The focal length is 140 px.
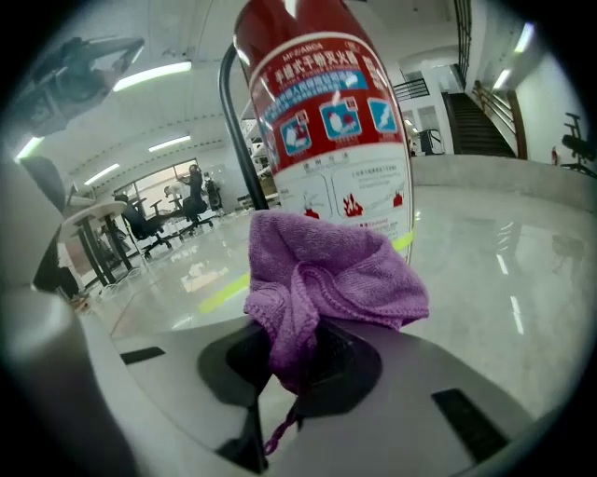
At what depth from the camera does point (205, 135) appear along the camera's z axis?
359.6cm

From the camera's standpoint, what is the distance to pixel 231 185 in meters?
5.098

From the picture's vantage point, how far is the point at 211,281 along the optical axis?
1.446ft

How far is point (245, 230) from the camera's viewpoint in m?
1.064

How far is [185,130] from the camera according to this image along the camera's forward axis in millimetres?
2758

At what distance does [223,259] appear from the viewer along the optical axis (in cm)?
60.8

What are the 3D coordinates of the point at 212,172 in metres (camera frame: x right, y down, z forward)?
(-3.170, -2.555, 4.560)

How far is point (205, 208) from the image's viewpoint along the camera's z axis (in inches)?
85.75

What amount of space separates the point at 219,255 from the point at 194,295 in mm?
307

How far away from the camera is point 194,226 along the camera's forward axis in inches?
82.64

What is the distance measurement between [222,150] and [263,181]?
3835 mm

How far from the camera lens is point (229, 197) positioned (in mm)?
5077

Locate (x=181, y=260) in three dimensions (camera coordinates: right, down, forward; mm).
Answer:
(-780, 137, 797)

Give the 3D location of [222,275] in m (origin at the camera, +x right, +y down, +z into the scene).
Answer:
(-0.268, 0.128, 0.470)
